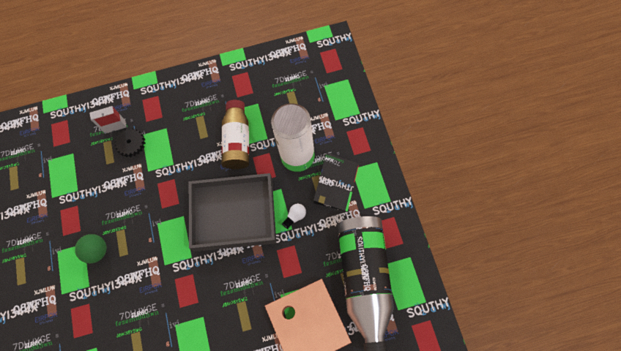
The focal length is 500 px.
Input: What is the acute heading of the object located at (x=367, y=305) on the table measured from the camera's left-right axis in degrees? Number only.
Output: 85
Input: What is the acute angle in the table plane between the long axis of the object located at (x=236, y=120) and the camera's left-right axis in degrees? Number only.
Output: 87
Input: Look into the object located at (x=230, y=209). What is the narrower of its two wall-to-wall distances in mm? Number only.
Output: 95
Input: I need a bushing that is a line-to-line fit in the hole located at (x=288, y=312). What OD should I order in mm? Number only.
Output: 19
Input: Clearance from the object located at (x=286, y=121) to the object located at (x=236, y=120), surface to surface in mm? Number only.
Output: 48
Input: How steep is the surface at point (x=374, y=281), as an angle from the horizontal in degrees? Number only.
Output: 14
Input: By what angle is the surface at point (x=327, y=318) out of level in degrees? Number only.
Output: 0
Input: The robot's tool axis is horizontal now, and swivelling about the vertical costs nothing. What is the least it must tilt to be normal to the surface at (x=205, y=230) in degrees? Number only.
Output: 90
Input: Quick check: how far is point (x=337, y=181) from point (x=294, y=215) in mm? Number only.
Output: 86
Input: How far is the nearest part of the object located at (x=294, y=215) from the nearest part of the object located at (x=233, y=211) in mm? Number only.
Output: 10
